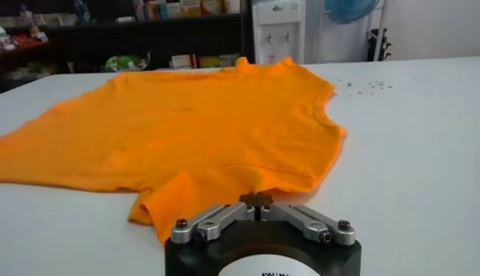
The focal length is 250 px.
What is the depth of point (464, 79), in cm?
45.3
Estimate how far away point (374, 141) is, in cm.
31.4
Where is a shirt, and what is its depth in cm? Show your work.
Location: (194, 127)
Endpoints: (57, 186), (333, 93)
Size in pixels = √((333 − 57)² + (186 − 93)²) = 291 px
True size ≈ 43.7 cm
Depth = focal length × true size ÷ size in pixels = 250 × 43.7 ÷ 291 = 37.5 cm
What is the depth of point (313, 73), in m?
0.521
